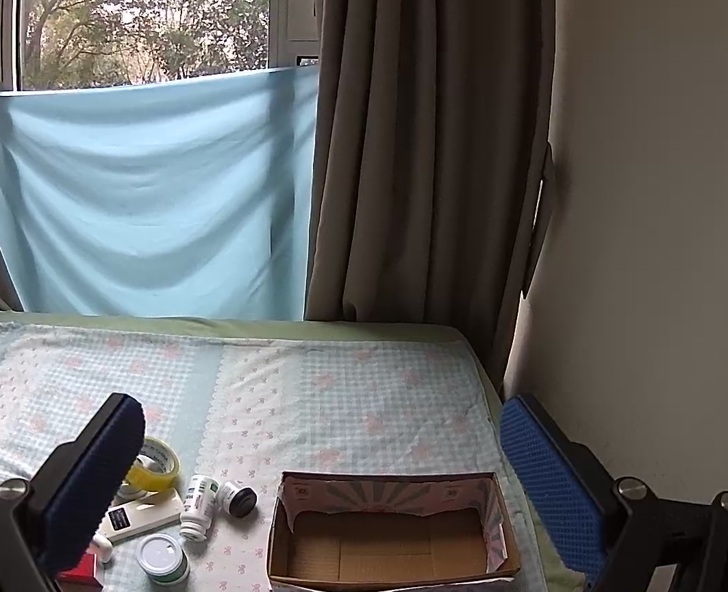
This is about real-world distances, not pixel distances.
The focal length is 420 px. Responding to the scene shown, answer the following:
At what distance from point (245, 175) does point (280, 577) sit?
0.988 metres

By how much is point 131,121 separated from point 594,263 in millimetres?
1220

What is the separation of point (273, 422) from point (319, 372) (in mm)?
173

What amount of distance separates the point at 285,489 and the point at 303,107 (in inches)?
36.13

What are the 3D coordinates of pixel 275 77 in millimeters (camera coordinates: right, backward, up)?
(-223, -986, 575)

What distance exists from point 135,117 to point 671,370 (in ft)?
4.486

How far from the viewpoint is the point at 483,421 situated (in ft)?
2.619

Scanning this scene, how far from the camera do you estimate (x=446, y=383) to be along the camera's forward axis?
2.939 feet

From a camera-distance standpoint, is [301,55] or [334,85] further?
[301,55]

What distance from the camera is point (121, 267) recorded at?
117.8 cm

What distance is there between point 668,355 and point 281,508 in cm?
63.7

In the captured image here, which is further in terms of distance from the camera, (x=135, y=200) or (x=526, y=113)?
(x=135, y=200)

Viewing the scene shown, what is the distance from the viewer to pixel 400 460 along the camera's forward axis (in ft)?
2.339

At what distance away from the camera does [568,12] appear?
0.713 metres

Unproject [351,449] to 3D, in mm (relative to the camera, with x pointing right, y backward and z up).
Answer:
(-18, -728, -278)

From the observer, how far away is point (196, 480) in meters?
0.586

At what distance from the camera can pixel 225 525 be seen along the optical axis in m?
0.567

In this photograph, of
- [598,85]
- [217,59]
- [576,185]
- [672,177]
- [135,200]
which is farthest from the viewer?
[135,200]

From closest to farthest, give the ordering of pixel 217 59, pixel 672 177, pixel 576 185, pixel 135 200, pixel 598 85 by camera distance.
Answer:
pixel 672 177 < pixel 598 85 < pixel 576 185 < pixel 217 59 < pixel 135 200

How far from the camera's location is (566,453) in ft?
0.296

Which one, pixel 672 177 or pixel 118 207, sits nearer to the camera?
pixel 672 177

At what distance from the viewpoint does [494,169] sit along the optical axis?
937mm

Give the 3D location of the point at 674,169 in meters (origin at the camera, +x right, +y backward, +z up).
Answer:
(0.505, -0.515, 0.192)
